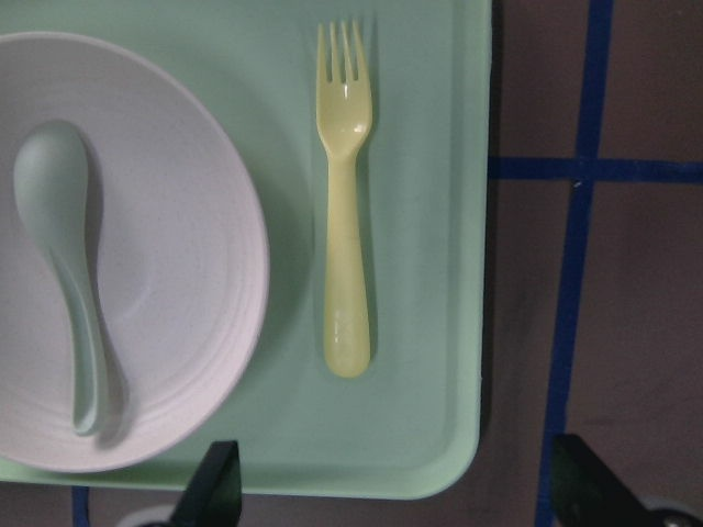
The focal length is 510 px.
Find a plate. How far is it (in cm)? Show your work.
Position in the image: (177, 246)
Endpoints: (134, 54), (134, 462)
Apparent size = 462 - 54 = 408 px
Real size ~ 17.4 cm
Distance = focal length * real size / apparent size = 510 * 17.4 / 408 = 21.8 cm
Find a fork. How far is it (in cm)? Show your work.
Position in the image: (343, 93)
Endpoints: (344, 23), (344, 377)
Apparent size = 377 - 23 = 354 px
Real size ~ 15.9 cm
Distance = focal length * real size / apparent size = 510 * 15.9 / 354 = 22.9 cm
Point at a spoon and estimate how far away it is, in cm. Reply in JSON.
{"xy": [52, 159], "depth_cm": 22.6}
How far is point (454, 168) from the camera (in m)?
0.225
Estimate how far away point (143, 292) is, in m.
0.242
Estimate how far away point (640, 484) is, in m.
0.238
